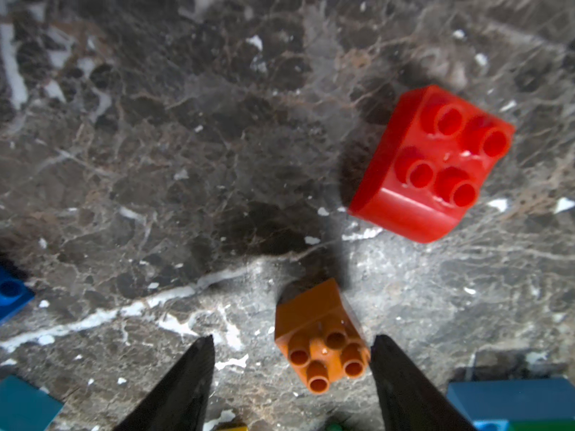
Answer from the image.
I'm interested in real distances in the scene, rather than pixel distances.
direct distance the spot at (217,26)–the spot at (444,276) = 5 inches
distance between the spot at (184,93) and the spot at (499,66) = 5 inches
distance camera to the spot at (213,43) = 3 inches
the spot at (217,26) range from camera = 3 inches
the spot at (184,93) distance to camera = 3 inches
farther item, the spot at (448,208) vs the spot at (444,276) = the spot at (444,276)
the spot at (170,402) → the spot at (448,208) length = 4 inches
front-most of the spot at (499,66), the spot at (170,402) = the spot at (170,402)
